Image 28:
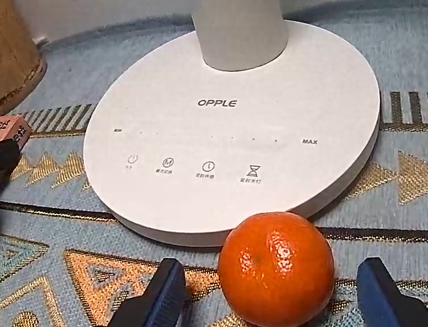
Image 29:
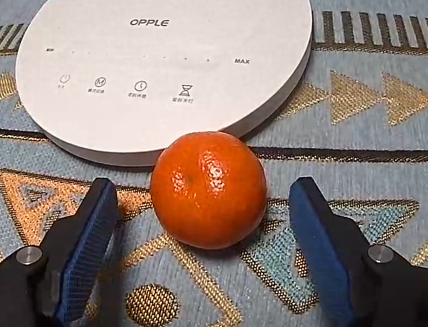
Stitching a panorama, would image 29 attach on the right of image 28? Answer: yes
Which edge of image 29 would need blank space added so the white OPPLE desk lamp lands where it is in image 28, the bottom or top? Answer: top
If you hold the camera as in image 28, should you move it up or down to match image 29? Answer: down
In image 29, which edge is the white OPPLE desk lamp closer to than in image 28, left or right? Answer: left
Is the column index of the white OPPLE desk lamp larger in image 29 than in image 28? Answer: no
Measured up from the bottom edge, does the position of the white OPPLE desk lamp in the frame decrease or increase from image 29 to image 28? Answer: decrease
